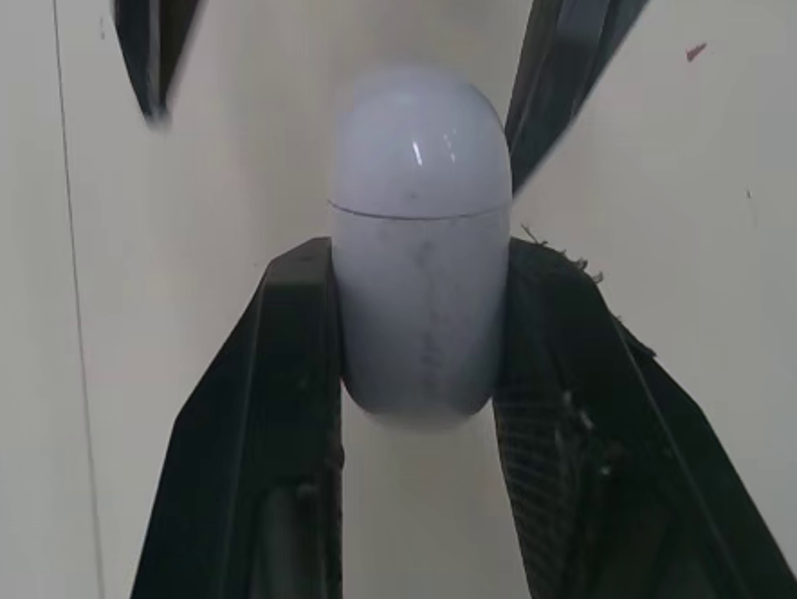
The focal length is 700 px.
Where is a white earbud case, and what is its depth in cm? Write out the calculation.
Location: (419, 239)
Opposite edges: (421, 69), (421, 424)
Span in the image = 424 - 69 = 355 px
True span ≈ 4.1 cm
Distance from the camera = focal length · true span / span in the image = 700 · 4.1 / 355 = 8.1 cm
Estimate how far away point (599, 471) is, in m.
0.06
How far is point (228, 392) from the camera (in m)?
0.07
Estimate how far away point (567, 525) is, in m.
0.06
